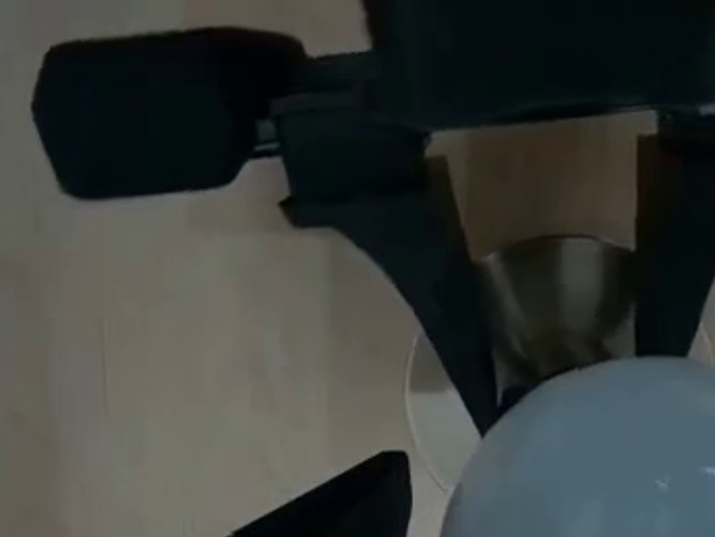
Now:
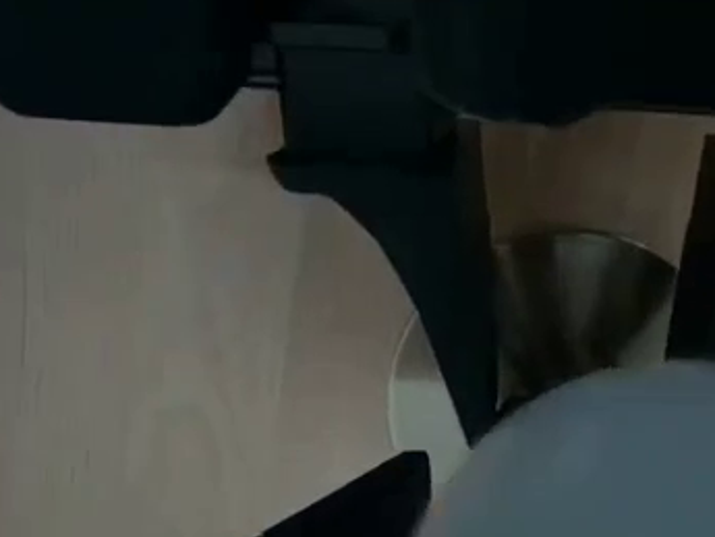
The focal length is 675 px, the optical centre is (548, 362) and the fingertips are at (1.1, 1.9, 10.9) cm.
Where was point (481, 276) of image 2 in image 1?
[469, 282]
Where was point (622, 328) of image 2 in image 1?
[607, 321]
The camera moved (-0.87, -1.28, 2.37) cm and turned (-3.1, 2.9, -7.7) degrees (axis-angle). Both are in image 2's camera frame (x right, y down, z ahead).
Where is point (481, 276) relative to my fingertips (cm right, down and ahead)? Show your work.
In image 1: (469, 282)
Lens distortion: small
Corrected for the turn = (469, 282) rotated by (3.1, -2.9, 7.7) degrees = (448, 232)
Disparity in y = 232 - 276 = -44 px
Pixels from centre = 232 - 362 = -130 px
Depth = (focal length · move down - pixels from centre · move ahead) / disparity = (675 · (-1.28) - (-130) · 2.37) / (-44) = (-864 - (-308.1)) / (-44) = -555.9 / (-44) = 12.6 cm
Right of the camera = (x - centre x) · depth / focal length = (481 - 548) · 12.6 / 675 = -1.3 cm
Down from the camera = (y - centre y) · depth / focal length = (276 - 362) · 12.6 / 675 = -1.6 cm
Offset = (right, down, depth) - fingertips = (-1.3, -1.6, 12.6) - (1.1, 1.9, 10.9) = (-2.4, -3.5, 1.7) cm
Would closing now pinch that exact spot? no
